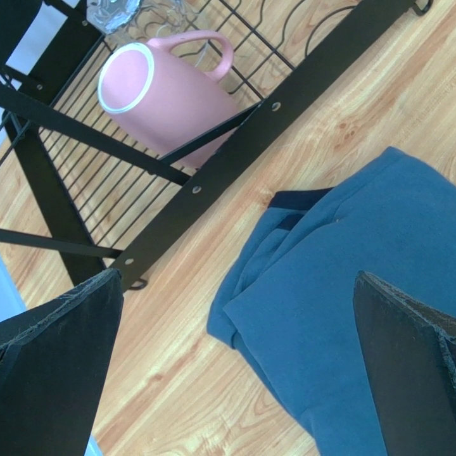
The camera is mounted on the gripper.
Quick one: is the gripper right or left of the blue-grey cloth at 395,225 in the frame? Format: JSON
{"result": "left"}
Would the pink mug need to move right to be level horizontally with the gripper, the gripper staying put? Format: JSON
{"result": true}
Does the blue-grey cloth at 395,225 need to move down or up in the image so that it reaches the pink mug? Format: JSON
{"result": "up"}
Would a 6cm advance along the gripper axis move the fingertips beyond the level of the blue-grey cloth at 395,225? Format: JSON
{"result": false}
